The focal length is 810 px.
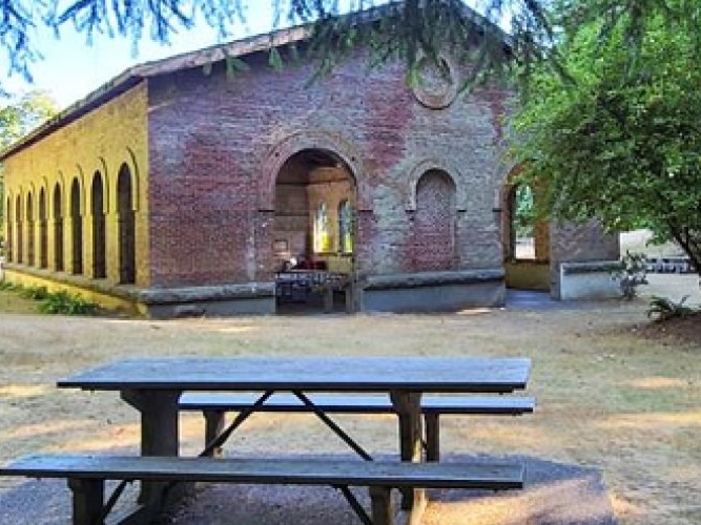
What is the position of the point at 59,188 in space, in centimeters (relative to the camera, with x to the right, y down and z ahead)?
(-756, -194, 2207)

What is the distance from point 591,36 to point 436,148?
8.20 m

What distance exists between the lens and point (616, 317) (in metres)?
14.6

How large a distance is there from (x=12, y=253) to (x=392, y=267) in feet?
53.4

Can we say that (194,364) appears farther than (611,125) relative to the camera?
No

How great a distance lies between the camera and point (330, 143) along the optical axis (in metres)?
16.4

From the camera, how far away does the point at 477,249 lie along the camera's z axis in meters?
18.2

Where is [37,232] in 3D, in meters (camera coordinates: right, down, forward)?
(-8.99, -0.87, 24.45)

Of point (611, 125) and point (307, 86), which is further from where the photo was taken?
point (611, 125)

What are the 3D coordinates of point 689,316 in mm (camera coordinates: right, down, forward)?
(4978, 796, 11371)

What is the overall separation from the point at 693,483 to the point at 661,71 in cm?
646

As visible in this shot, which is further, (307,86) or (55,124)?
(55,124)

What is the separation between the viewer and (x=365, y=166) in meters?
16.8

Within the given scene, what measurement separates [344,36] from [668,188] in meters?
6.93

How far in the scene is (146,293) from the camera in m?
14.7

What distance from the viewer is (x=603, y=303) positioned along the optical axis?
705 inches

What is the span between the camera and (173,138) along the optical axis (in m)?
14.8

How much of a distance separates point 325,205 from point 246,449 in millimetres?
23540

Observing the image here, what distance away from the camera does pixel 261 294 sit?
15808 mm

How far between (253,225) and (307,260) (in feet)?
31.1

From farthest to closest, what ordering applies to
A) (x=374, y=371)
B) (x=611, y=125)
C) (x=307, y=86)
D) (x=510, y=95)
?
(x=510, y=95) > (x=611, y=125) > (x=307, y=86) > (x=374, y=371)

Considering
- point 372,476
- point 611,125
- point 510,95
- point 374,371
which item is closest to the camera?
point 372,476

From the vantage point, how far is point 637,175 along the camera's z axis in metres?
10.00
